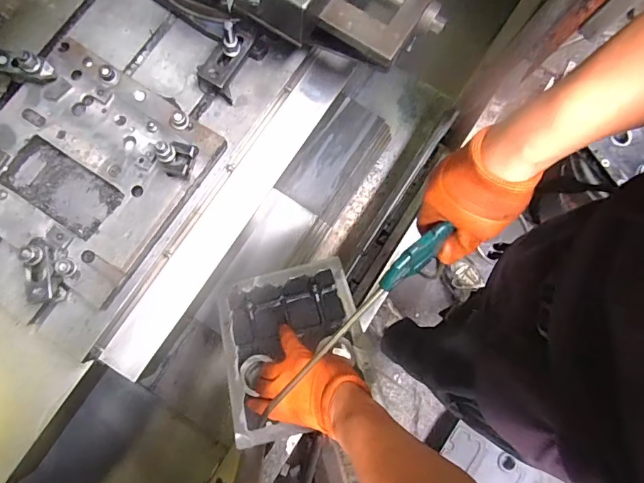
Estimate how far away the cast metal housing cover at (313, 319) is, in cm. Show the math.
Endpoints: (263, 274), (303, 432)
True span: about 24.8 cm
Span in the image = sqrt((303 - 263)^2 + (432 - 274)^2) = 163 px
Focal length: about 430 px
Depth = focal length * true span / span in the image = 430 * 24.8 / 163 = 65.4 cm
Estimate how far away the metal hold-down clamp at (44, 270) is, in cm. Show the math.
Endpoints: (40, 237), (40, 304)
True span: about 10.2 cm
Span in the image = 304 - 237 = 67 px
Depth = focal length * true span / span in the image = 430 * 10.2 / 67 = 65.5 cm
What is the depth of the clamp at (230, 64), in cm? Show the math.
Endpoints: (250, 26), (209, 93)
True span: about 13.4 cm
Span in the image = sqrt((250 - 209)^2 + (93 - 26)^2) = 79 px
Depth = focal length * true span / span in the image = 430 * 13.4 / 79 = 72.9 cm
